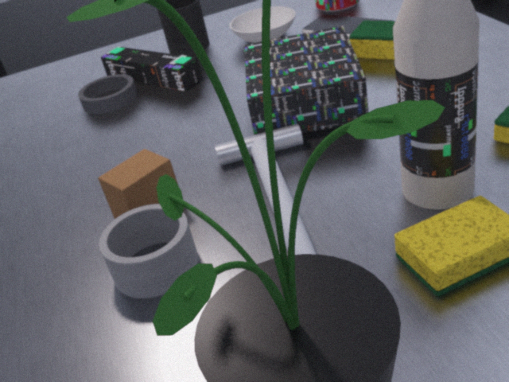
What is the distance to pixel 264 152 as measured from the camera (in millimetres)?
736

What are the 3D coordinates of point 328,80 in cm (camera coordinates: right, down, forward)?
(9.5, -14.1, 77.4)

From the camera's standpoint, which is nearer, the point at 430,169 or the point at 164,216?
the point at 430,169

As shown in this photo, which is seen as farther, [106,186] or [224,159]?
[224,159]

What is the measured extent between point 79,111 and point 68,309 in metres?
0.471

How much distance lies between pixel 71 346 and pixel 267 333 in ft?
0.871

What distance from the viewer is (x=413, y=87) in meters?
0.561

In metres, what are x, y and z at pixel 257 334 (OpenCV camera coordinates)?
(0.002, 0.091, 0.383)

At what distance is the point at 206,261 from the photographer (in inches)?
24.86

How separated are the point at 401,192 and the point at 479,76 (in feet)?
0.938

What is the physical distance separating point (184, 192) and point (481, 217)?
34.9 centimetres

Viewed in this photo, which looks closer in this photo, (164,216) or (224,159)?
(164,216)

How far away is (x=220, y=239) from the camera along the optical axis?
65.6 centimetres

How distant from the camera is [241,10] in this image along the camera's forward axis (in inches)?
49.25

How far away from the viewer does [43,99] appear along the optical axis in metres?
1.066

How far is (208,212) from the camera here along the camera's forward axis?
70.0cm

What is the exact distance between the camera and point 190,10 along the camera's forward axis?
3.492 ft
